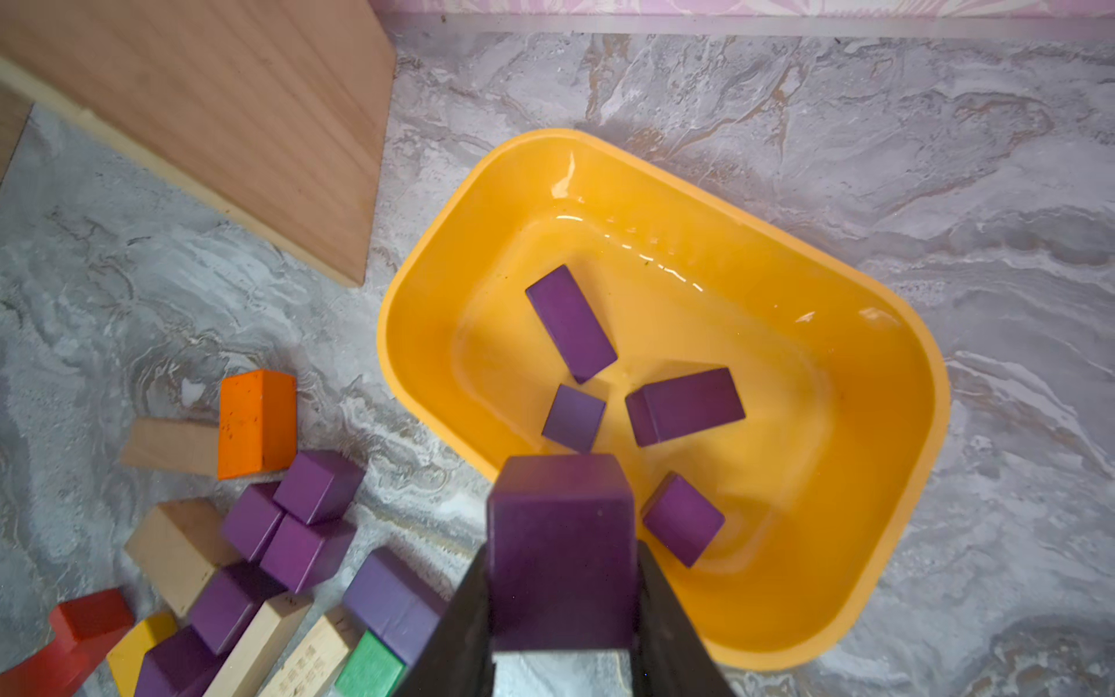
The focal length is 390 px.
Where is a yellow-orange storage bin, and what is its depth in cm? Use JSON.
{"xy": [706, 291], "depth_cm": 24.3}
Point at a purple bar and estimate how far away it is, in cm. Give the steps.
Location: (555, 294)
Opposite edges: (544, 276), (599, 371)
Size in the image = sqrt((599 - 544)**2 + (371 - 276)**2) = 110 px
Physical size ~ 6.3 cm
Distance = focal length * physical size / size in the image = 390 * 6.3 / 110 = 22.3 cm
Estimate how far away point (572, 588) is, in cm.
7.7
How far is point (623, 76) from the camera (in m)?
0.300
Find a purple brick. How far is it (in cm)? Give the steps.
Location: (563, 567)
Opposite edges: (488, 554), (636, 550)
Size in the image = sqrt((636 - 488)**2 + (554 - 550)**2) = 148 px
Physical size ~ 2.9 cm
Distance = focal length * physical size / size in the image = 390 * 2.9 / 148 = 7.6 cm
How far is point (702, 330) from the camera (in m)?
0.241
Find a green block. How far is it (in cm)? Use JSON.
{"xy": [373, 671], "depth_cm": 21.1}
